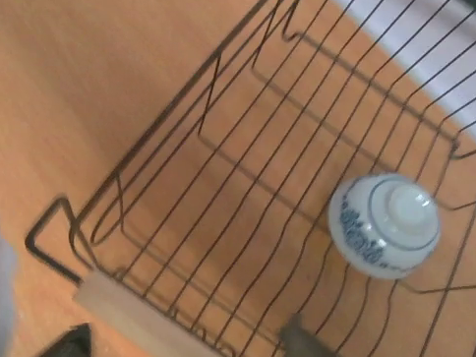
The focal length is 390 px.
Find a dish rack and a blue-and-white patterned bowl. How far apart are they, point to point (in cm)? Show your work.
Dish rack: at (207, 220), depth: about 41.0 cm
Blue-and-white patterned bowl: at (384, 219), depth: about 37.7 cm
Offset across the image: about 17.2 cm
Depth offset = 41.0 - 37.7 = 3.3 cm
Total distance = sqrt(offset across the image^2 + depth offset^2) = sqrt(17.2^2 + 3.3^2) = 17.5 cm
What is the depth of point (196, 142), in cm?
44.1
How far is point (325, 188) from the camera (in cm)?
44.6
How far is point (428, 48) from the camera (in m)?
0.503
